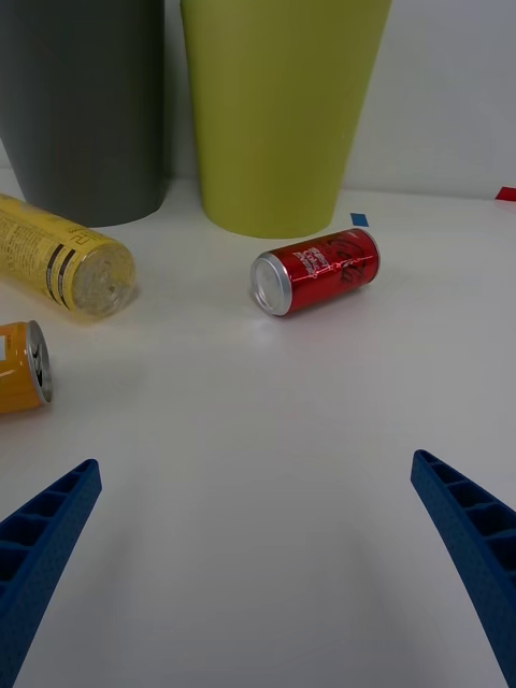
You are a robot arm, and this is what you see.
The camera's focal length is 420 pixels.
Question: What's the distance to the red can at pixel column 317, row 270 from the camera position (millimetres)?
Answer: Estimated at 333 mm.

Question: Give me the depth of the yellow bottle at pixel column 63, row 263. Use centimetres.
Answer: The depth is 29.5 cm.

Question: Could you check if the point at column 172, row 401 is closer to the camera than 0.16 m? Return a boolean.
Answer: false

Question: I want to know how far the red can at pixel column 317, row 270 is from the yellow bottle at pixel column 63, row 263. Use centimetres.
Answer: Approximately 18.7 cm.

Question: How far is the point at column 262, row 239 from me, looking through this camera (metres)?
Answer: The camera is 0.460 m from the point at column 262, row 239.

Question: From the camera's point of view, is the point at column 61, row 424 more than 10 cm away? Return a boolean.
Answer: true

